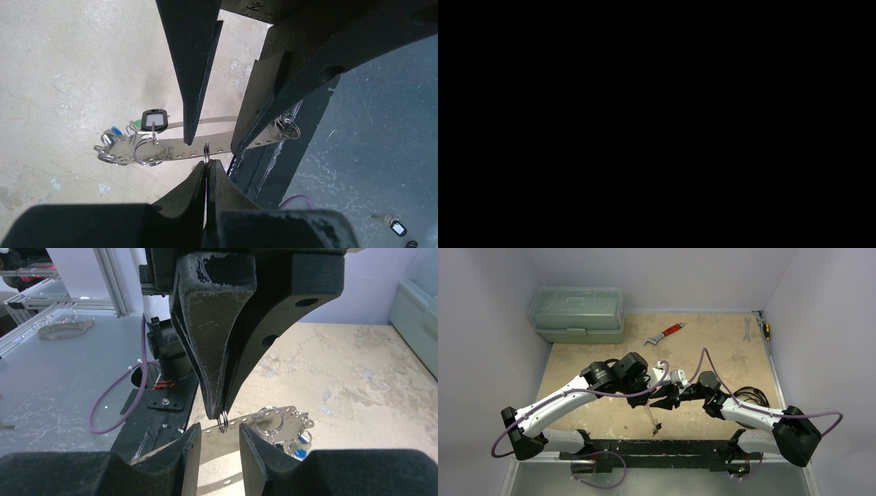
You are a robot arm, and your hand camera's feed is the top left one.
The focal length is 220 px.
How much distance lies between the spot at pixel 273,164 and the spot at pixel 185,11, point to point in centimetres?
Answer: 34.1
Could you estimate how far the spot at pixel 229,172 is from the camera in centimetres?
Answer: 37.2
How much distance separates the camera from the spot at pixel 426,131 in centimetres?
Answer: 40.1
